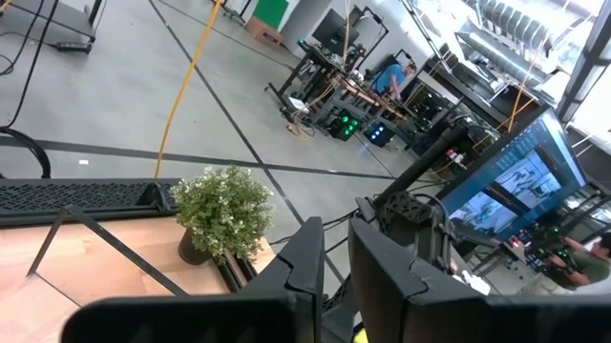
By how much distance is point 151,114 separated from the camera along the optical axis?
240.9 cm

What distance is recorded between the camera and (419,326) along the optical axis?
55mm

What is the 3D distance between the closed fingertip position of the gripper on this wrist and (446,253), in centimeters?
37.6

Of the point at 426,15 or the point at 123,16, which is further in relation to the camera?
the point at 426,15

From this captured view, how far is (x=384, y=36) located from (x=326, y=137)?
2034mm

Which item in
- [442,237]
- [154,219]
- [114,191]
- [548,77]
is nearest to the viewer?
[442,237]

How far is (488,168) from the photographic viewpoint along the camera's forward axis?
792mm

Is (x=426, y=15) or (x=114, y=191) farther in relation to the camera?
(x=426, y=15)

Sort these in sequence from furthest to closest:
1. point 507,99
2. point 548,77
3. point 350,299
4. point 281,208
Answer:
point 507,99 > point 548,77 > point 281,208 > point 350,299

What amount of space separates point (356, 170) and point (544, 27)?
272.1 centimetres

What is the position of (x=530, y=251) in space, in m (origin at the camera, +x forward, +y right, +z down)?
(3.447, 2.509, 0.867)

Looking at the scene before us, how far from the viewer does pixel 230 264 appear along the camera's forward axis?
651mm

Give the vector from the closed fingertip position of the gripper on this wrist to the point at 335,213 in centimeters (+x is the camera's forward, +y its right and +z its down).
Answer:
(303.1, 26.9, 38.3)

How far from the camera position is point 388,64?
513.2cm

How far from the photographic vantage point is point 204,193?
522mm

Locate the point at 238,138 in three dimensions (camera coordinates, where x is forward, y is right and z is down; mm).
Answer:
(3041, -687, -352)

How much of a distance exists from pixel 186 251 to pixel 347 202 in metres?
3.000

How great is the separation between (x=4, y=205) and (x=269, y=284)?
965mm

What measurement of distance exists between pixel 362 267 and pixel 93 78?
283.0cm

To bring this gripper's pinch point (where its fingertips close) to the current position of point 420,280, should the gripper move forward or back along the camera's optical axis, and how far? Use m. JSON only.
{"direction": "back", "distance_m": 0.047}

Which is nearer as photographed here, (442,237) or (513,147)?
(442,237)

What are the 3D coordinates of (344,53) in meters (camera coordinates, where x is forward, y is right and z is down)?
(4.283, 0.503, -1.679)

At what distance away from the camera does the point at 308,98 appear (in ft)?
15.782

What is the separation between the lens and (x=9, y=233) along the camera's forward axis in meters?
0.449

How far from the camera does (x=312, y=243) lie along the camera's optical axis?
0.269ft

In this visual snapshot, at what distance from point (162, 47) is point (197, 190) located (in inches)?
139.34

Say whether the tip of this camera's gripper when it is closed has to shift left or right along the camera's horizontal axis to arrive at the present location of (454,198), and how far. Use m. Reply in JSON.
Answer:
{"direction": "right", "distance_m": 0.395}
